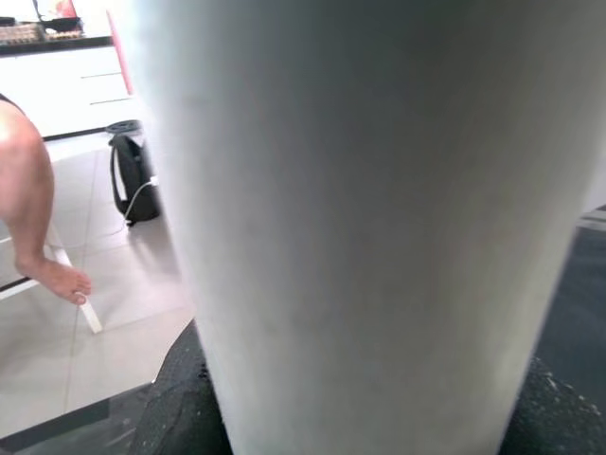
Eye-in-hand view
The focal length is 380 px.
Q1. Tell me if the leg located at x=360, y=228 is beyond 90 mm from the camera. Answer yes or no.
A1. no

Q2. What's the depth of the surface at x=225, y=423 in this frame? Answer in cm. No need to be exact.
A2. 6

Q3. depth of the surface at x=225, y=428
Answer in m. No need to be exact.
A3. 0.06

